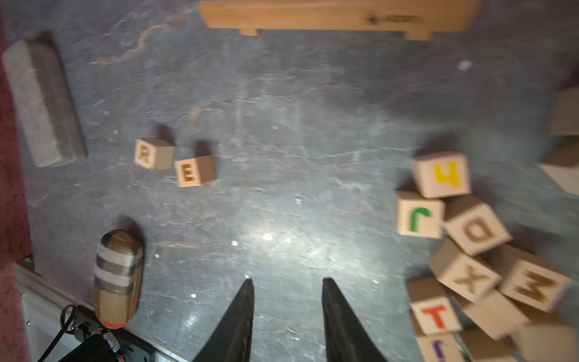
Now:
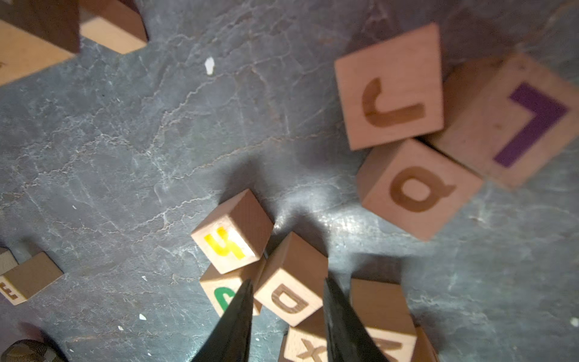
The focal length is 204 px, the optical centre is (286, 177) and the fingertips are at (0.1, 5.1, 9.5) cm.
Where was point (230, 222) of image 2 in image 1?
[462, 160]
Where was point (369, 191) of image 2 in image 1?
out of view
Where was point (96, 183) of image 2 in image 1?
[312, 114]
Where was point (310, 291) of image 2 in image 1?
[502, 226]
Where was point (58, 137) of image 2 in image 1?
[303, 74]
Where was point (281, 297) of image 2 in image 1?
[471, 226]
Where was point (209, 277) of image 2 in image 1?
[411, 198]
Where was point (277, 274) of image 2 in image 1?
[479, 207]
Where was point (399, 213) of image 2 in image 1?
out of view
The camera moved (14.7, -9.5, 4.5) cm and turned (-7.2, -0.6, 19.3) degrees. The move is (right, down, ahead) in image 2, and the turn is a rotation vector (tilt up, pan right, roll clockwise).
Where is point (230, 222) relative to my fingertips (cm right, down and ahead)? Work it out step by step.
Same point in image 1: (462, 160)
Lens distortion: small
Corrected for the turn = (462, 160) rotated by (7.2, 0.6, -19.3) degrees = (452, 73)
Disparity in x = 452 − 230 = 222 px
Pixels from centre = 452 − 286 = 166 px
Depth = (focal length × move right − pixels from centre × move ahead) / disparity = (204 × 14.7 − 166 × 4.5) / 222 = (2998.8 − 747) / 222 = 2251.8 / 222 = 10.1 cm
Right of the camera = (x − centre x) × depth / focal length = (230 − 286) × 10.1 / 204 = -2.8 cm
Down from the camera = (y − centre y) × depth / focal length = (222 − 177) × 10.1 / 204 = 2.2 cm
From the fingertips = (right, down, depth) − fingertips = (-2.8, 2.2, 10.1) − (0.1, 5.1, 9.5) = (-2.9, -2.9, 0.6) cm
Would closing now pinch that exact spot? no
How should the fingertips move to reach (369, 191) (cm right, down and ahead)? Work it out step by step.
Same point in image 1: out of view, so can't triangulate
Estimated depth ≈ 8.0 cm
Right of the camera = (x − centre x) × depth / focal length = (369 − 286) × 8.0 / 204 = 3.3 cm
Down from the camera = (y − centre y) × depth / focal length = (191 − 177) × 8.0 / 204 = 0.5 cm
From the fingertips = (right, down, depth) − fingertips = (3.3, 0.5, 8.0) − (0.1, 5.1, 9.5) = (3.2, -4.6, -1.5) cm
Would closing now pinch that exact spot? no
